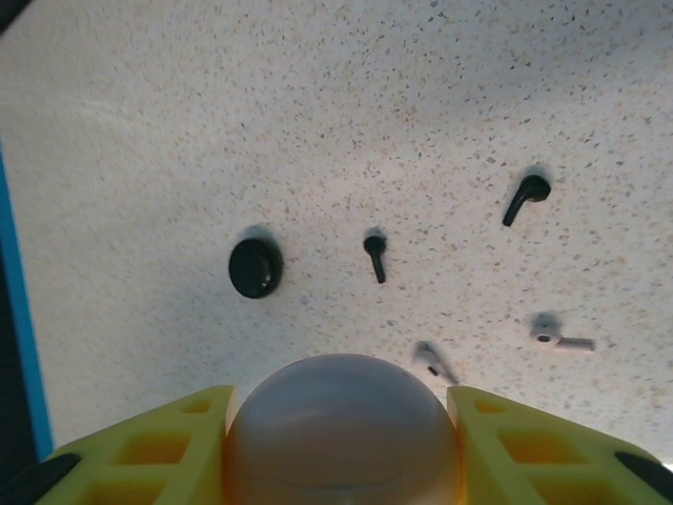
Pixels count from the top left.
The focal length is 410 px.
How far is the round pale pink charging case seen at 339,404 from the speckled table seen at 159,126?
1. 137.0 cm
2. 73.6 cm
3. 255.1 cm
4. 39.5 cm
4.
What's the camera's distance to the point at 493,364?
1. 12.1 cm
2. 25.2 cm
2.
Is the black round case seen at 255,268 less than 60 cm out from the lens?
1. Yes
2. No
1.
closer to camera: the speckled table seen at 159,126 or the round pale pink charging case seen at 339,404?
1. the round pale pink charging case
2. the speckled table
1.
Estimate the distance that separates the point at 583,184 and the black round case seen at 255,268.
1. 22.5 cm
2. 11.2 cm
1.
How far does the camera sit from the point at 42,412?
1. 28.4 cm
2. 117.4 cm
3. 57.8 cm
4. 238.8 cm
3.
